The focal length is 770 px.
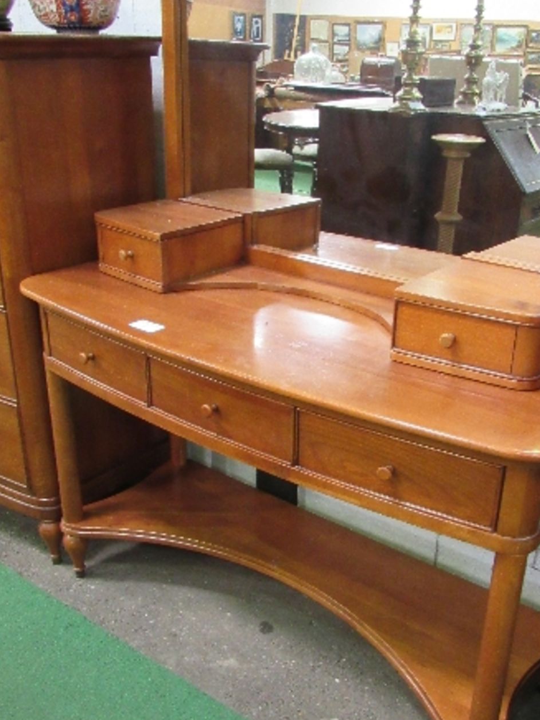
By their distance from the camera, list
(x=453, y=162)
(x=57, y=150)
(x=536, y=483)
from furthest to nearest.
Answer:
(x=57, y=150) > (x=453, y=162) > (x=536, y=483)

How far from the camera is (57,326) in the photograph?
6.11 feet

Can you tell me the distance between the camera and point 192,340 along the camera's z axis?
5.00 feet

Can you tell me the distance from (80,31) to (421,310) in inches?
52.3

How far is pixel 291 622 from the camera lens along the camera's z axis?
2.00m

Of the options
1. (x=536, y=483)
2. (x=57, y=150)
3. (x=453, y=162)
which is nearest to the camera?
(x=536, y=483)

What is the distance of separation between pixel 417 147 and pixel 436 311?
0.50 meters

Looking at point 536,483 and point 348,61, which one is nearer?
point 536,483

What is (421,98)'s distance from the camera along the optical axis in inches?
64.6

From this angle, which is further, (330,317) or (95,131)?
(95,131)

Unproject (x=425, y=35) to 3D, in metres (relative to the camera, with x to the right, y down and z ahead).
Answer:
(0.32, -0.67, 1.59)

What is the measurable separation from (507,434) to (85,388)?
1041mm

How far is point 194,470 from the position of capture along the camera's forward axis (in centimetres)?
242

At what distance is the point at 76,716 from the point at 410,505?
969 mm

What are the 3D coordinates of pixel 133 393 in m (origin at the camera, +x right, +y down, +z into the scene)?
(-0.29, 0.07, 1.70)

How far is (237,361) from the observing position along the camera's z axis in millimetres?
1415

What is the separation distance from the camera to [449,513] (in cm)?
125

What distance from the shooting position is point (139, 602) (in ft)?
6.84

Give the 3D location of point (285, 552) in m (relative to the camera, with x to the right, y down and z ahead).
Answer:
(0.04, 0.49, 1.97)

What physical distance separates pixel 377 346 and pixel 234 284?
457mm

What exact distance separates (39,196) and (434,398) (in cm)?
118

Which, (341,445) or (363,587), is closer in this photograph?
(341,445)

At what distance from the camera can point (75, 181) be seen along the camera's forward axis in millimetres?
2029
